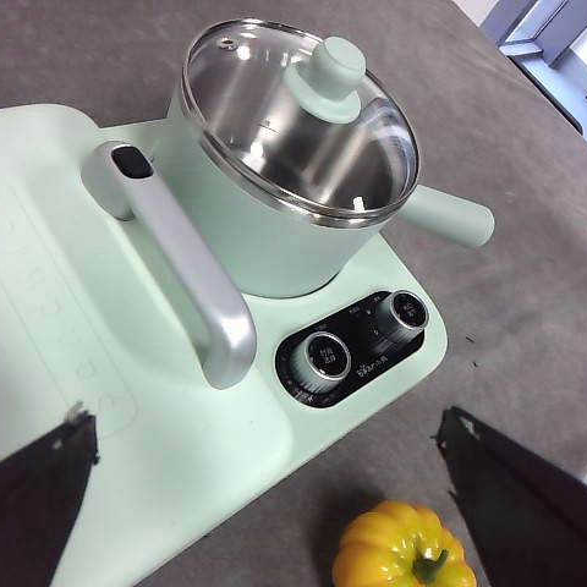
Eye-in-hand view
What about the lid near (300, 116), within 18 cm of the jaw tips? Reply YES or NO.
NO.
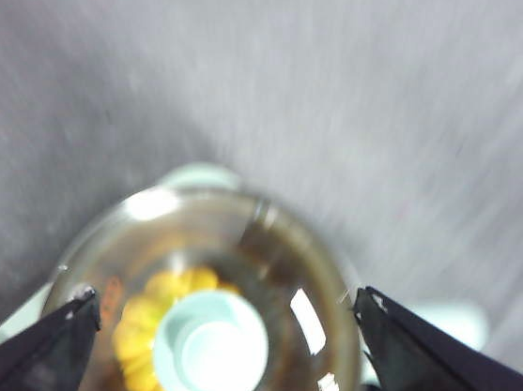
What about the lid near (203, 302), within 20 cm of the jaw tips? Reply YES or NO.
YES.
